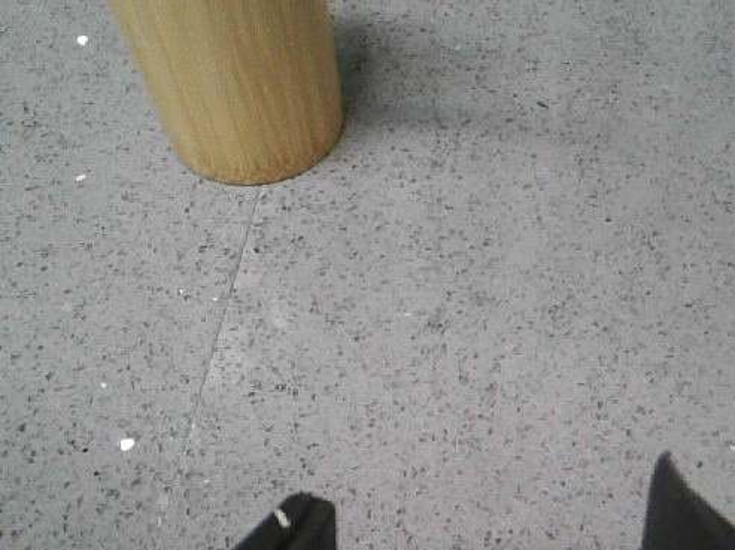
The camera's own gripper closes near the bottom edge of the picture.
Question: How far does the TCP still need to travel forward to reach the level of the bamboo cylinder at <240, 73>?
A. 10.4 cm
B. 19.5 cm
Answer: B

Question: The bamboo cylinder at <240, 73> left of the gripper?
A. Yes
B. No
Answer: A

